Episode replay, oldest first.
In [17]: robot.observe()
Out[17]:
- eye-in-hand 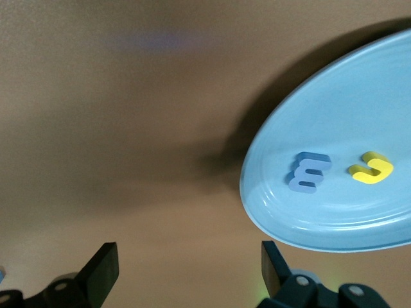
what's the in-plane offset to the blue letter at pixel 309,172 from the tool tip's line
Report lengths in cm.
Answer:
right: 8.8cm, up: 4.4cm
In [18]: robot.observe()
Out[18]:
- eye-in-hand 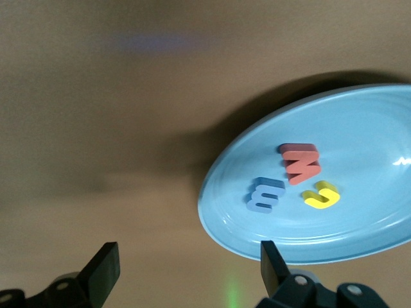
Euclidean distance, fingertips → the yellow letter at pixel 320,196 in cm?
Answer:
11.6cm
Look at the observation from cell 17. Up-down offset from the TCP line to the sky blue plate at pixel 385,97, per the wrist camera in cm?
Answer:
up: 9.6cm
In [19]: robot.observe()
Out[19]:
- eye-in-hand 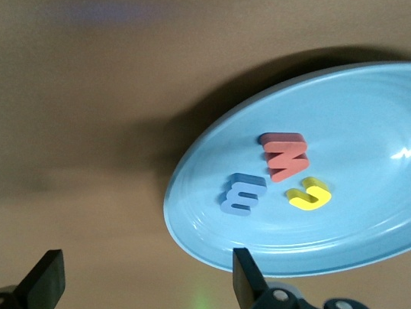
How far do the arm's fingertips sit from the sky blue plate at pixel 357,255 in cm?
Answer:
17.8cm
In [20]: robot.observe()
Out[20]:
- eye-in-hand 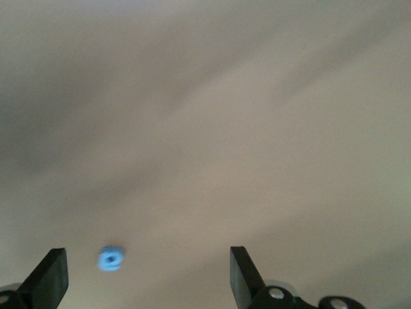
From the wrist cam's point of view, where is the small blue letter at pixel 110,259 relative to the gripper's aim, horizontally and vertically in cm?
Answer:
left: 5.4cm, down: 9.1cm
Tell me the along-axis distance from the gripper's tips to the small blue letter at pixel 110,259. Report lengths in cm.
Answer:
16.6cm
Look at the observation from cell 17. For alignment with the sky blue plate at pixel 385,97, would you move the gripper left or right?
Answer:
right
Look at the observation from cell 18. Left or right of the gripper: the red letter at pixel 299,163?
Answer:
right
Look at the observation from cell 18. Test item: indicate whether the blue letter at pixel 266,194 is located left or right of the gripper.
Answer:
right
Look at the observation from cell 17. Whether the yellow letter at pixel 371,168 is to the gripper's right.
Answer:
yep
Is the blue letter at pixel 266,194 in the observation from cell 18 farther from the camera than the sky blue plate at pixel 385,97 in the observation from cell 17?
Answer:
yep
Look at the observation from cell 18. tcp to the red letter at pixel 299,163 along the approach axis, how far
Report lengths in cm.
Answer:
1.6cm
